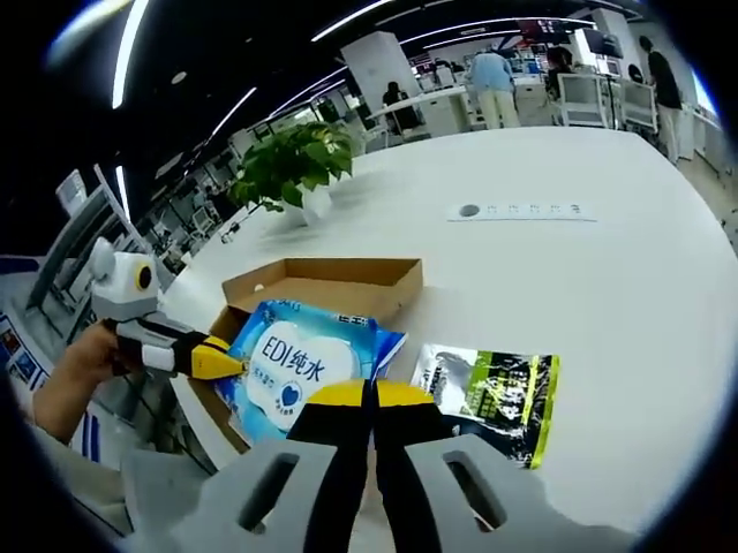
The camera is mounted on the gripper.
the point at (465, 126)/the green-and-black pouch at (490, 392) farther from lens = point at (465, 126)
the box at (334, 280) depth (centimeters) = 41.6
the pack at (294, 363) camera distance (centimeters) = 15.7
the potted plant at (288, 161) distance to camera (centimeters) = 54.5
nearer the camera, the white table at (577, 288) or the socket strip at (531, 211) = white table
